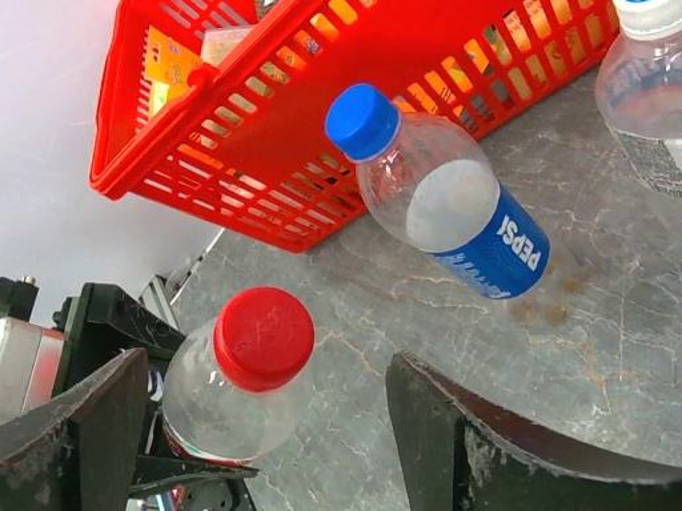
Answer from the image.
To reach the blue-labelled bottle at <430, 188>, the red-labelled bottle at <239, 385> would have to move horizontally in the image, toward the right.
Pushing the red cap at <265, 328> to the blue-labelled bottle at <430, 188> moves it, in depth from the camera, farther
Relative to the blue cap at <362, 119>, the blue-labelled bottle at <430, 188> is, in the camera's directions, 0.04 m to the right, 0.02 m down and 0.03 m forward.
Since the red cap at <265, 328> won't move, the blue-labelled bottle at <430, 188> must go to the left in the image to meet it.
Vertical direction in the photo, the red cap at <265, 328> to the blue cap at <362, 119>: up.
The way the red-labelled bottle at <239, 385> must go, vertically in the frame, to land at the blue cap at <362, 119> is up.
